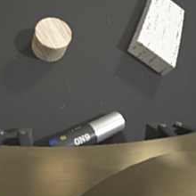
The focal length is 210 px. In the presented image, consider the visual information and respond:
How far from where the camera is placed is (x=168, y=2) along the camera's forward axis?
0.256m

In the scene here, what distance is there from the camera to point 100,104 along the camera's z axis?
0.194 meters

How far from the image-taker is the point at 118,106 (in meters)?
0.201

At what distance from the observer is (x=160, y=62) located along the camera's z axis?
0.220 meters

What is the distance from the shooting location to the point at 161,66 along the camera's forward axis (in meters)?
0.224

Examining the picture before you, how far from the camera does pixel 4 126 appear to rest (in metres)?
0.155

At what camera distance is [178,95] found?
237mm

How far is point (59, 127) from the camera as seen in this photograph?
17.2 cm

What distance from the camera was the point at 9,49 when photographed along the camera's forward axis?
0.174 metres
